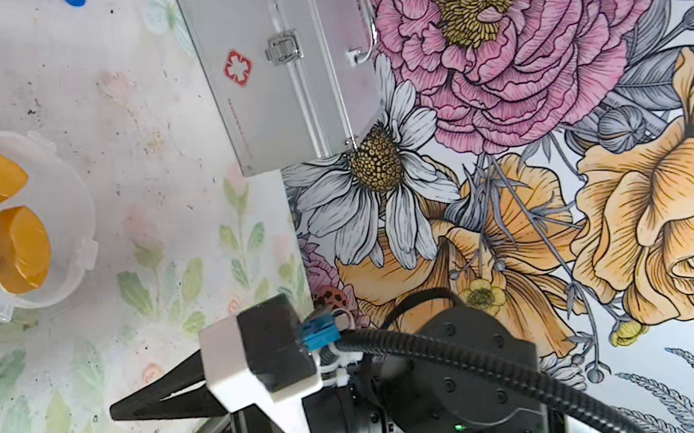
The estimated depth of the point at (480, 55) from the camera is 27.2 inches.
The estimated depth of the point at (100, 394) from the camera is 15.7 inches.
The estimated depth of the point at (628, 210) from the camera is 26.3 inches.
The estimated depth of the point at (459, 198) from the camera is 29.1 inches.
